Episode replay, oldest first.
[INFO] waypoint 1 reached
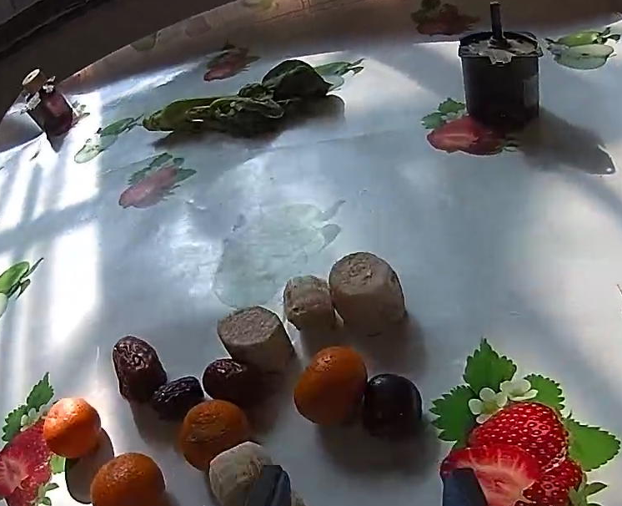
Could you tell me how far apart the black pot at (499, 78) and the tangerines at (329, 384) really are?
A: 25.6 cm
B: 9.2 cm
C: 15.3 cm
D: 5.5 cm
A
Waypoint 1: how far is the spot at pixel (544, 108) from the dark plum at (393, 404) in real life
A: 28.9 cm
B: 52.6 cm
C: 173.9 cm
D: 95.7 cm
A
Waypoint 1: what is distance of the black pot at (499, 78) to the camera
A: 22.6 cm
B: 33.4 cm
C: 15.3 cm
B
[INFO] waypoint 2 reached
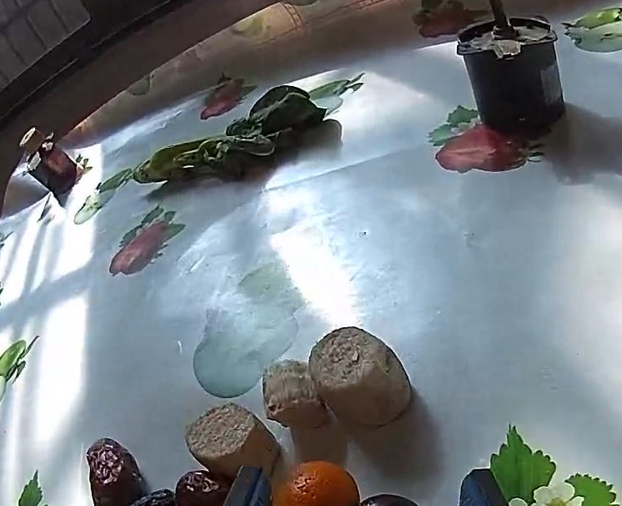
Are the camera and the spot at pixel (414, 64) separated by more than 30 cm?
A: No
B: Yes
B
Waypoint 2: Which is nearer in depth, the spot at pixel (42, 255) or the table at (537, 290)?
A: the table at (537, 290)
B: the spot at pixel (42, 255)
A
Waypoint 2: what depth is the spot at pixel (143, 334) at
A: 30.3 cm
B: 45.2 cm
A
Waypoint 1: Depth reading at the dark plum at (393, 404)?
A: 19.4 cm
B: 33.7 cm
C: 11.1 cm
A
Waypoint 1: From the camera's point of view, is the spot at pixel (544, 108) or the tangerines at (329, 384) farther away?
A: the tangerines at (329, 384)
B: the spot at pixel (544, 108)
B
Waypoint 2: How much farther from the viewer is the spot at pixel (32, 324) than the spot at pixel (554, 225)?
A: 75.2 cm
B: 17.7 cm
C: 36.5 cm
B
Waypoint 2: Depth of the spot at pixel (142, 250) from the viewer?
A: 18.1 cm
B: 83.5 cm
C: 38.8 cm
C
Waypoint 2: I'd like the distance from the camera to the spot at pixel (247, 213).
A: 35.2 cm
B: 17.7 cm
A
